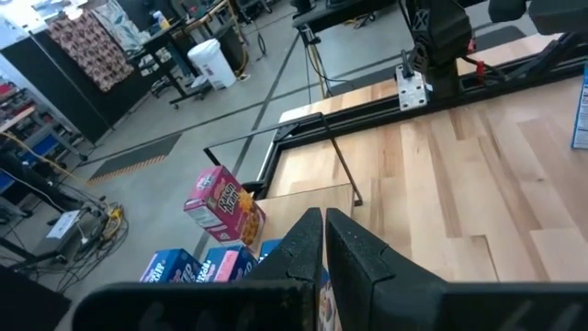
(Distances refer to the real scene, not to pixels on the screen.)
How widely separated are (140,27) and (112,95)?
6.433ft

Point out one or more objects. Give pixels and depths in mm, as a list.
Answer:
- pink box (220, 204): 403 mm

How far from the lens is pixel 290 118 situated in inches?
31.57

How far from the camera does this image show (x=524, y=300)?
0.035 metres

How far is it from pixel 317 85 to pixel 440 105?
248.4 cm

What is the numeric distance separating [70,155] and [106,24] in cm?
235.6

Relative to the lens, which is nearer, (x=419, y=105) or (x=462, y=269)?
(x=462, y=269)

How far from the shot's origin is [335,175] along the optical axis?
0.561 metres

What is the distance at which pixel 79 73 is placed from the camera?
15.701 ft

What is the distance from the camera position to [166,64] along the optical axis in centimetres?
452.7

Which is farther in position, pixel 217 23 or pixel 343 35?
pixel 217 23

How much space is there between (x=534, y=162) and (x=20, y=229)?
4754 millimetres

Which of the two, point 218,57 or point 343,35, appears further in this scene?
point 218,57

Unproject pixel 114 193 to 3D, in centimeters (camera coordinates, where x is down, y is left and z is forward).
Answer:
(27.3, 197.2, 319.7)

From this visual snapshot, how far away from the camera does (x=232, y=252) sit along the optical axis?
28.7 cm

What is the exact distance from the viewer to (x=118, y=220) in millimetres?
2719

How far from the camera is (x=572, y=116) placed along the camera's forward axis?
0.425 metres

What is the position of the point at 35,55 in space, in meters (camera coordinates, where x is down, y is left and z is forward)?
(-1.641, 3.807, 4.293)
